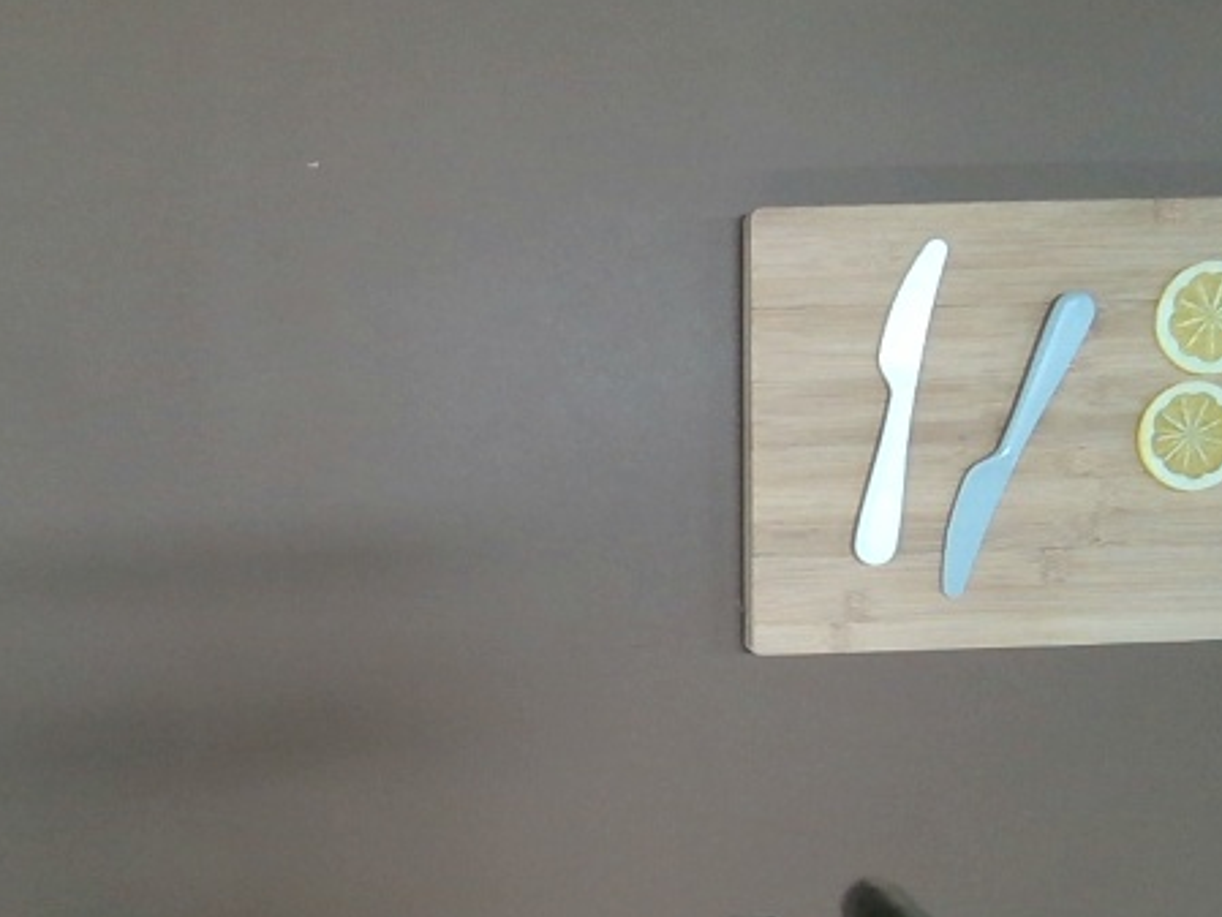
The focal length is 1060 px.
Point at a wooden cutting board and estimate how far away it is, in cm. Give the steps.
Pixel: (1098, 556)
Opposite edges: (1042, 202), (1053, 642)
Span in the image = sqrt((1053 - 1042)^2 + (642 - 202)^2) = 440 px
Real span: about 23.7 cm
Distance = focal length * real span / span in the image = 1060 * 23.7 / 440 = 57.1 cm
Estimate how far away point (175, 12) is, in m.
0.546
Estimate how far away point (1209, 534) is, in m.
0.573
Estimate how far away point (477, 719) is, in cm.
58.9
